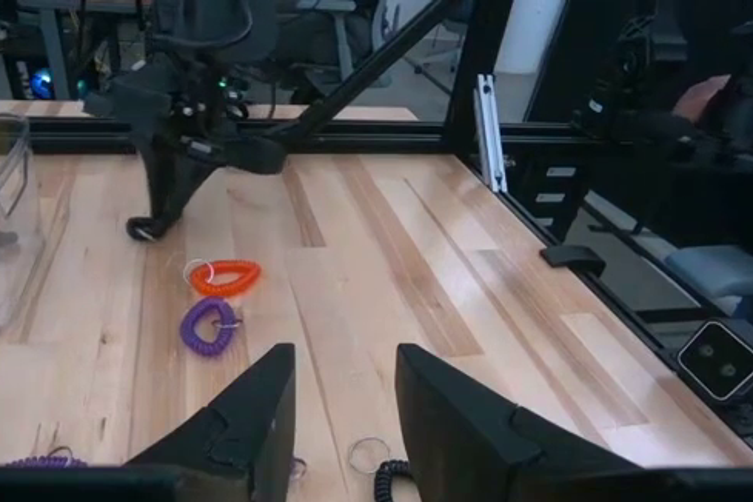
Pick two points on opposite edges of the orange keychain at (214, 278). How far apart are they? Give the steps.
Actual span ~ 5.7 cm
Edges: (190, 278), (257, 278)
Apparent span = 257 - 190 = 67 px
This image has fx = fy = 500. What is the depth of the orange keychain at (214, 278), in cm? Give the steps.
Distance = focal length * actual span / apparent span = 500 * 5.7 / 67 = 42.5 cm
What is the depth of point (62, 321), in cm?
37.7
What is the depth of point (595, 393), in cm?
36.0
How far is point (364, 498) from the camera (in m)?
0.283
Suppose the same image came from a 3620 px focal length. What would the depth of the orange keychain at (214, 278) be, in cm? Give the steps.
Distance = focal length * actual span / apparent span = 3620 * 5.7 / 67 = 308.0 cm
